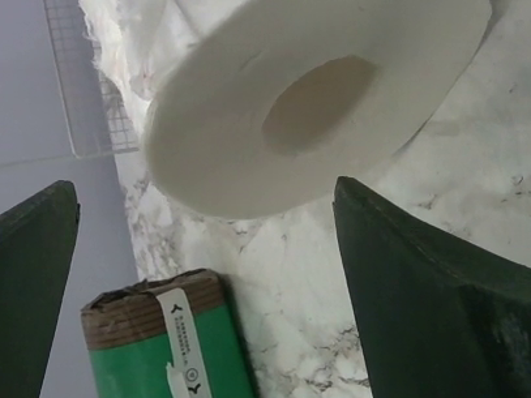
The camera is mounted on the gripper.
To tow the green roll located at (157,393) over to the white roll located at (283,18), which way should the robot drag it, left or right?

right

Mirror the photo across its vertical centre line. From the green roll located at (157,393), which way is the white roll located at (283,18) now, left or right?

left

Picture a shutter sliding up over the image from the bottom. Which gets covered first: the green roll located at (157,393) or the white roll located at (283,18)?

the green roll

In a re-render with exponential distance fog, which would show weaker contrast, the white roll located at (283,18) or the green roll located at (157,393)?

the green roll

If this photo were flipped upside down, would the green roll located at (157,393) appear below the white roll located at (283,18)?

no

